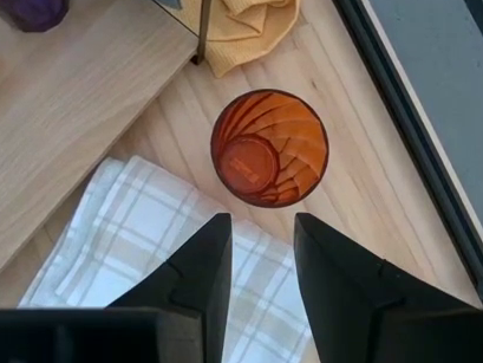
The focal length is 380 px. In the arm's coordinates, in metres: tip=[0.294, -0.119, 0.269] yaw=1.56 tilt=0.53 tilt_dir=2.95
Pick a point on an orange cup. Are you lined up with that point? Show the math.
Orange cup: at (269, 148)
Going straight down, the gripper lands at: (217, 227)
Gap right in the image ≈ 0.055 m
Gap up in the image ≈ 0.079 m
Image right, in the arm's axes = (cos(yaw), sin(yaw)) = (cos(1.56), sin(1.56)) = (0.011, 1.000)
Image up, in the arm's axes = (-sin(yaw), cos(yaw)) = (-1.000, 0.011)
Move = gap right × image right + gap up × image up = 0.055 × (0.011, 1.000) + 0.079 × (-1.000, 0.011) = (-0.078, 0.056) m
Goal = tip + move = (0.294, -0.119) + (-0.078, 0.056) = (0.216, -0.063) m
Distance to move = √((-0.078)² + 0.056²) = 0.096 m
Lined up (within 0.02 m)? 0.096 ≥ 0.02, so no
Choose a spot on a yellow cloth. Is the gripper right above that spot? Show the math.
Yellow cloth: at (253, 6)
Going straight down, the gripper lands at: (217, 227)
Gap right in the image ≈ 0.037 m
Gap up in the image ≈ 0.224 m
Image right, in the arm's axes = (cos(yaw), sin(yaw)) = (cos(1.56), sin(1.56)) = (0.011, 1.000)
Image up, in the arm's axes = (-sin(yaw), cos(yaw)) = (-1.000, 0.011)
Move = gap right × image right + gap up × image up = 0.037 × (0.011, 1.000) + 0.224 × (-1.000, 0.011) = (-0.224, 0.039) m
Goal = tip + move = (0.294, -0.119) + (-0.224, 0.039) = (0.070, -0.080) m
Distance to move = √((-0.224)² + 0.039²) = 0.227 m
Lined up (within 0.02 m)? 0.227 ≥ 0.02, so no
